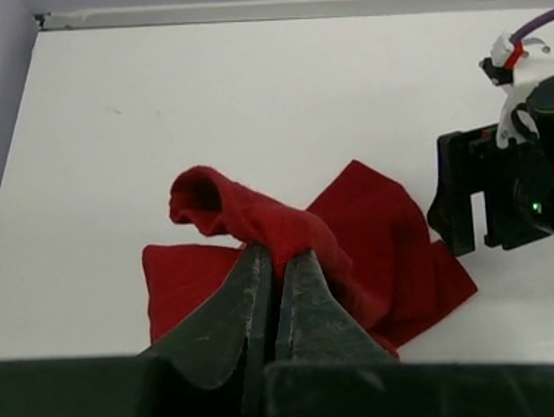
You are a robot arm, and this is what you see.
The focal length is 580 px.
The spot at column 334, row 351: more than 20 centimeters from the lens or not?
No.

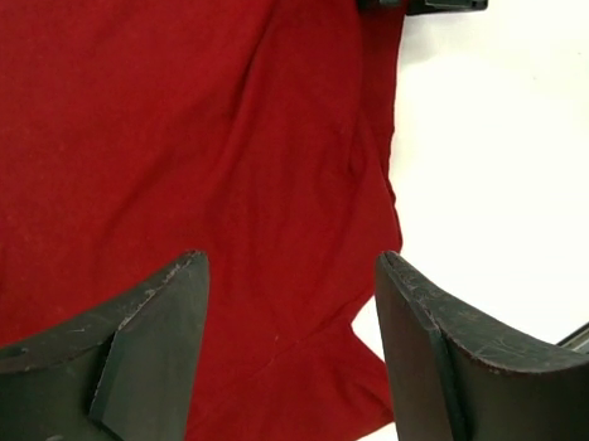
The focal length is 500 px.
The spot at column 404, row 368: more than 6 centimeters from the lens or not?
Yes.

